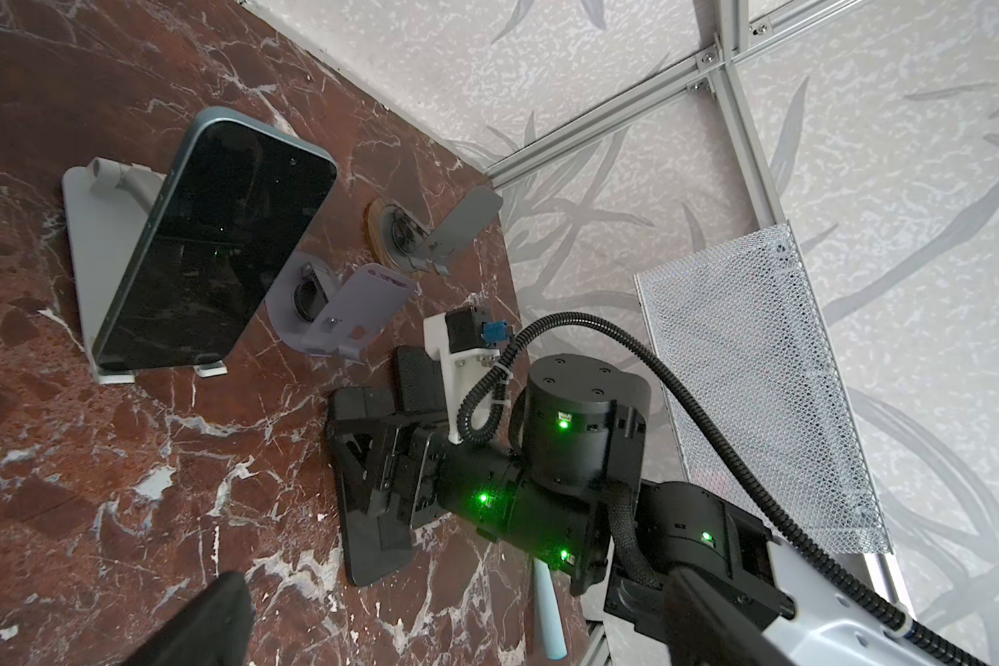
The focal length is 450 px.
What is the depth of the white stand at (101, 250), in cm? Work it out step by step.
Actual size ≈ 10.3 cm
Edges: (86, 356), (115, 161)
Size in pixels = √((115 − 86)² + (356 − 161)²) = 197 px
Distance = focal length × actual size ÷ size in pixels = 450 × 10.3 ÷ 197 = 23.5 cm
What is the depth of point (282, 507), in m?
0.317
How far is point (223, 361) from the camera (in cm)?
30.6
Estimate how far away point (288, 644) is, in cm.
29.7
